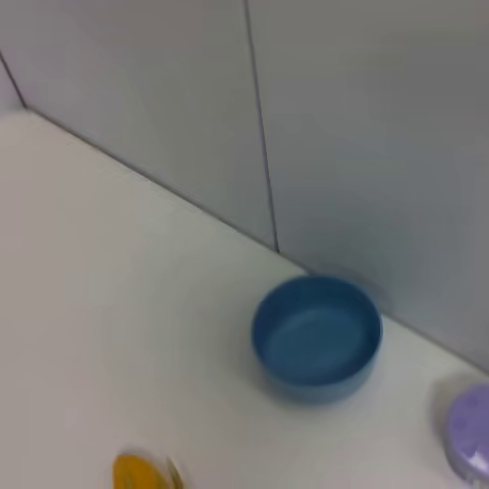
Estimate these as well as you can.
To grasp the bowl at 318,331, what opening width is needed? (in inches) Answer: 4.5
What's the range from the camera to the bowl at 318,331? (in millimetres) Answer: 614
